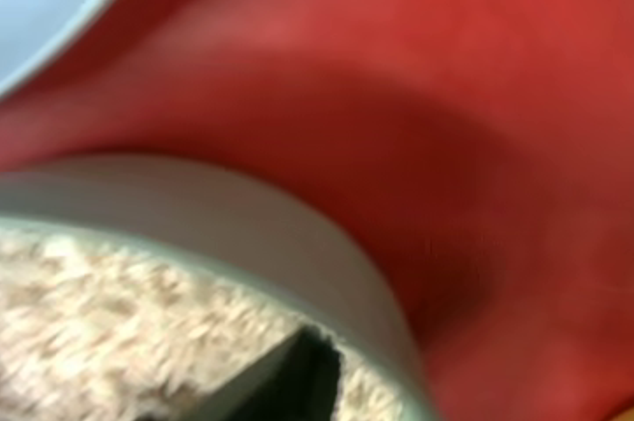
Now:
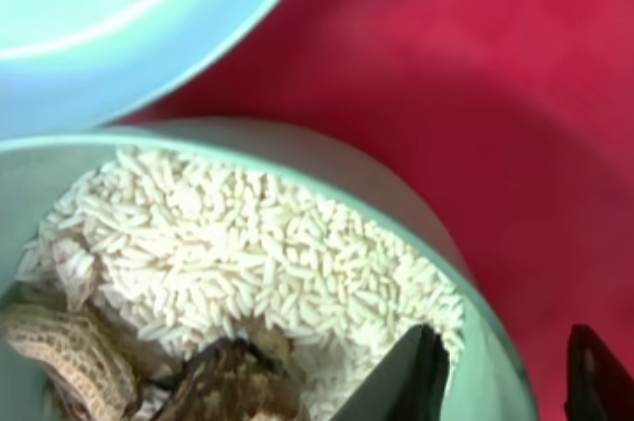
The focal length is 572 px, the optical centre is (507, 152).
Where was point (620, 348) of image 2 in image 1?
[613, 306]
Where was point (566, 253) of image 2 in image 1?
[537, 204]
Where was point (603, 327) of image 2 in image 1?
[590, 284]
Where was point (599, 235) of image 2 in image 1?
[573, 180]
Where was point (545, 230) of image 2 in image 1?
[509, 180]
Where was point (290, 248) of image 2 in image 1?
moved
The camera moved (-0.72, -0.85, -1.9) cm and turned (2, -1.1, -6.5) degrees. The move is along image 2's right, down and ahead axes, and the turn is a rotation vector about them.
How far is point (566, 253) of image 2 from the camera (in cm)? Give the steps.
Same point in image 1: (537, 204)
Lens distortion: small
Without the rotation = (537, 204) rotated by (-2, 1.1, 6.5) degrees = (541, 228)
Disparity in x = 541 − 566 = -25 px
Pixels from centre = 541 − 507 = 34 px
Depth = (focal length × move right − pixels from centre × move ahead) / disparity = (572 × (-0.72) − 34 × (-1.9)) / (-25) = (-411.84 − (-64.6)) / (-25) = -347.24 / (-25) = 13.9 cm
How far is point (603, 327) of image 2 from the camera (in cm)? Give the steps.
Same point in image 1: (590, 284)
Lens distortion: small
Without the rotation = (590, 284) rotated by (-2, 1.1, 6.5) degrees = (585, 315)
Disparity in x = 585 − 603 = -18 px
Pixels from centre = 585 − 507 = 78 px
Depth = (focal length × move right − pixels from centre × move ahead) / disparity = (572 × (-0.72) − 78 × (-1.9)) / (-18) = (-411.84 − (-148.2)) / (-18) = -263.64 / (-18) = 14.6 cm
